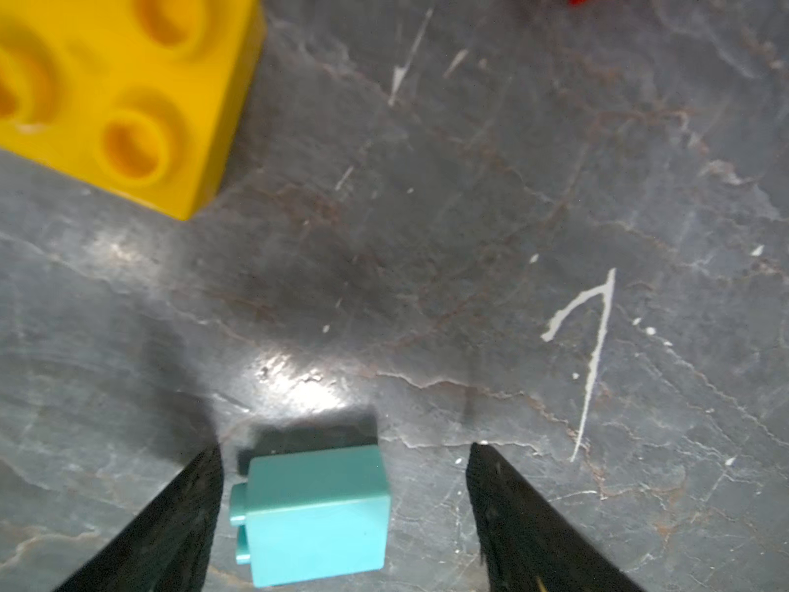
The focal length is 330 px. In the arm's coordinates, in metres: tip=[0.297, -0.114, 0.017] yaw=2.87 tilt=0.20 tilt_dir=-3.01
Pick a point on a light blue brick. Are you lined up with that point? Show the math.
Light blue brick: at (314, 511)
Spot straight below the gripper: (346, 470)
Error right in the picture ≈ -0.009 m
Error up in the picture ≈ 0.000 m
Picture right, in the arm's axes = (cos(yaw), sin(yaw)) = (cos(2.87), sin(2.87)) = (-0.963, 0.268)
Picture up, in the arm's axes = (-sin(yaw), cos(yaw)) = (-0.268, -0.963)
Move = error right × picture right + error up × picture up = -0.009 × (-0.963, 0.268) + 0.000 × (-0.268, -0.963) = (0.009, -0.002) m
New position = tip + move = (0.297, -0.114) + (0.009, -0.002) = (0.306, -0.116) m
Distance to move = √(0.009² + (-0.002)²) = 0.009 m
Lined up (within 0.02 m)? 0.009 < 0.02, so yes
